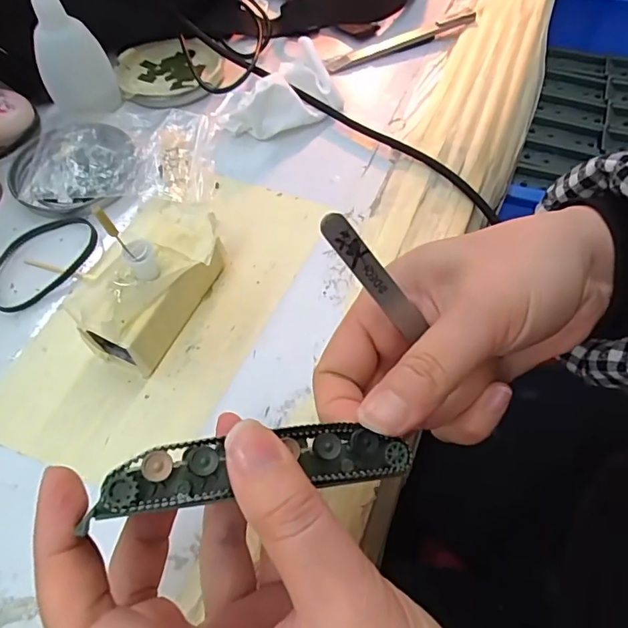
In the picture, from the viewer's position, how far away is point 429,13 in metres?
0.44

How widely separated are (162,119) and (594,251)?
0.902 ft

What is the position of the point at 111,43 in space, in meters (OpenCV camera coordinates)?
(-0.162, -0.215, 0.395)

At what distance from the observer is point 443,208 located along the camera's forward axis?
0.981 feet

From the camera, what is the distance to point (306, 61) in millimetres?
360

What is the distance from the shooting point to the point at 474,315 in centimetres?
16.1

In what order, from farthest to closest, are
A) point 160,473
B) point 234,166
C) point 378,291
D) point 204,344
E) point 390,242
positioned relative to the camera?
point 234,166 → point 390,242 → point 204,344 → point 378,291 → point 160,473

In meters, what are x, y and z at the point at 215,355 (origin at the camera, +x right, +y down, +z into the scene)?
(-0.051, 0.022, 0.255)

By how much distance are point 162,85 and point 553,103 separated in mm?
465

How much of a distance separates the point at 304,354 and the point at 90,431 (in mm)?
109

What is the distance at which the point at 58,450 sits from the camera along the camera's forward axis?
0.23 meters

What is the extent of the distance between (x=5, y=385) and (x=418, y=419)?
21.0cm

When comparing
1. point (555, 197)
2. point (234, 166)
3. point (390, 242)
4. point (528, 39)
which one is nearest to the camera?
point (555, 197)

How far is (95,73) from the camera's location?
0.34 m

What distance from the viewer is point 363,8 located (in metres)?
0.39

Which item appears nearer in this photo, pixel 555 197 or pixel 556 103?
pixel 555 197

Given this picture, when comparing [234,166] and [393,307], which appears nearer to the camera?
[393,307]

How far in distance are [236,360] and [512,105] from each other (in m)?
0.26

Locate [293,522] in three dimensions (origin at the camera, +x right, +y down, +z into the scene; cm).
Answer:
(-0.5, 5.4, 12.8)

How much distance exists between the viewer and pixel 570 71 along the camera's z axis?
2.040 feet

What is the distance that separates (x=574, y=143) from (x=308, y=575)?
0.59m

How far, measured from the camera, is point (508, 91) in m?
0.34

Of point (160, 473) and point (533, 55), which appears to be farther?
point (533, 55)
